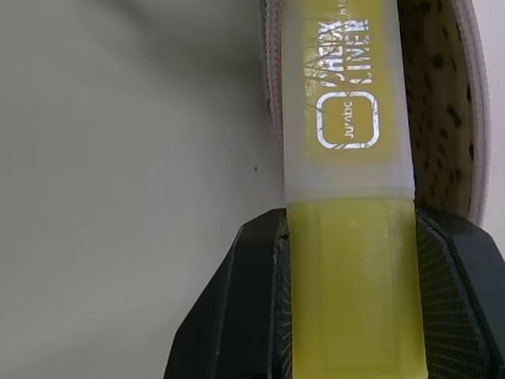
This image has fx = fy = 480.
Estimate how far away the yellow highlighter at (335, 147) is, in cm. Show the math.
Real size ≈ 2.4 cm
Edges: (283, 150), (408, 144)
Apparent size = √((408 − 283)² + (150 − 144)²) = 125 px
Distance from the camera = focal length × real size / apparent size = 480 × 2.4 / 125 = 9.2 cm
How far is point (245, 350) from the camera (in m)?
0.061
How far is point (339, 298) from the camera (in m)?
0.088
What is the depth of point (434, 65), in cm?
11.5
